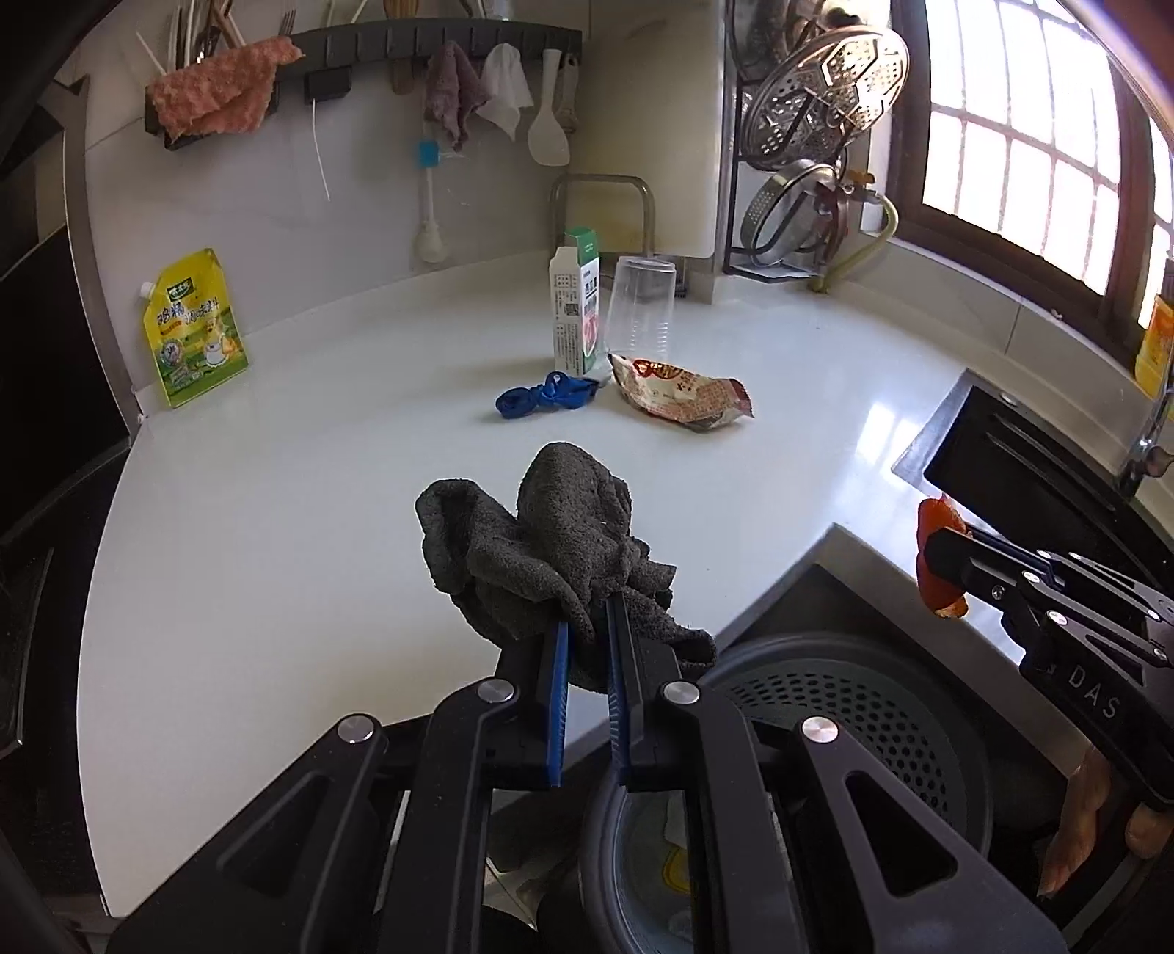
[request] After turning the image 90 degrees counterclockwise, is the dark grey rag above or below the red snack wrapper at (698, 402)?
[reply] Below.
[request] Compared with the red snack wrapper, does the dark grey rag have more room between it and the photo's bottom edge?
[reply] No.
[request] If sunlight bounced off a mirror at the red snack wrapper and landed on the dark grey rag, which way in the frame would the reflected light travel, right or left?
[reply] Left.
